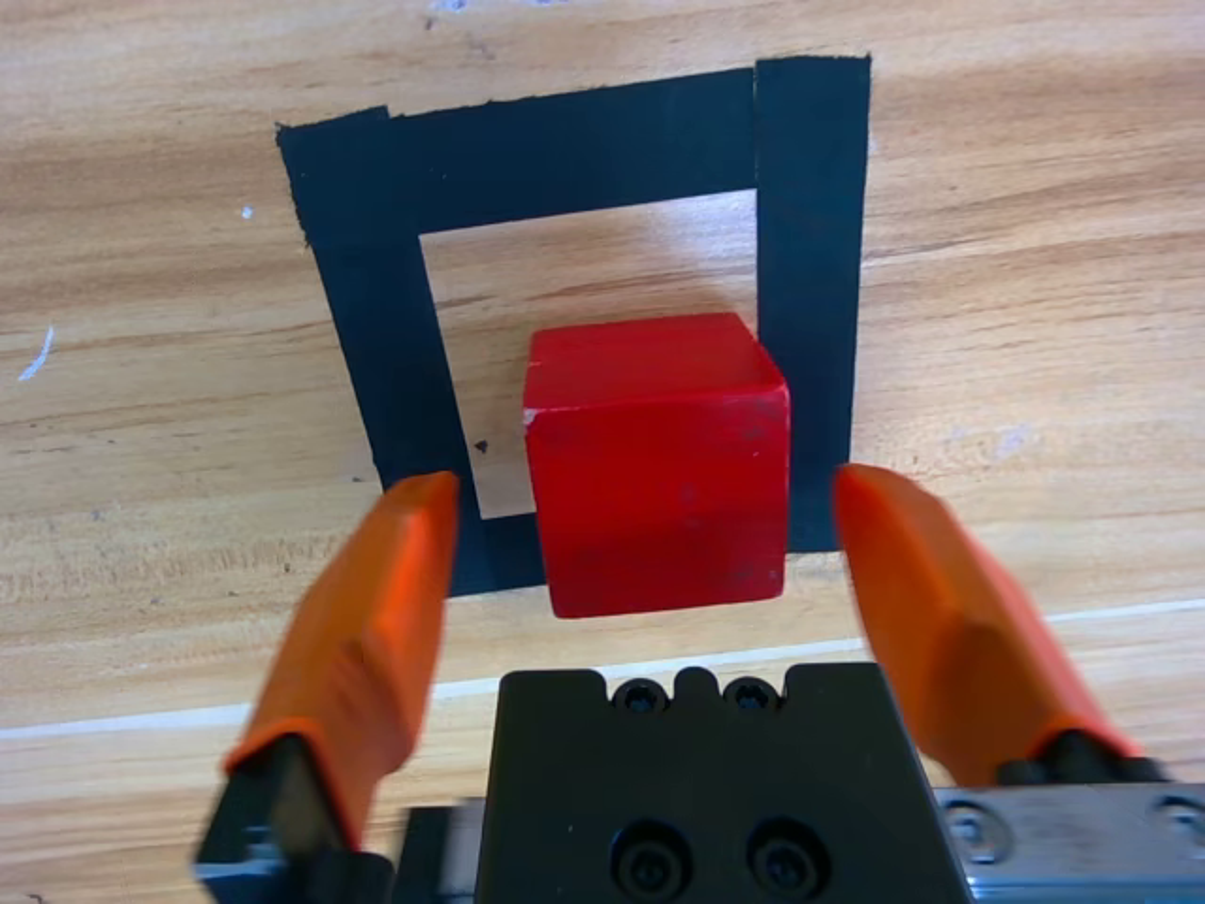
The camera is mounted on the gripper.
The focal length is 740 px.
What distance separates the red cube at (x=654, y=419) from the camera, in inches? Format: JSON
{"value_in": 4.3}
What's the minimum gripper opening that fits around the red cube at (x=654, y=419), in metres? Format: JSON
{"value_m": 0.039}
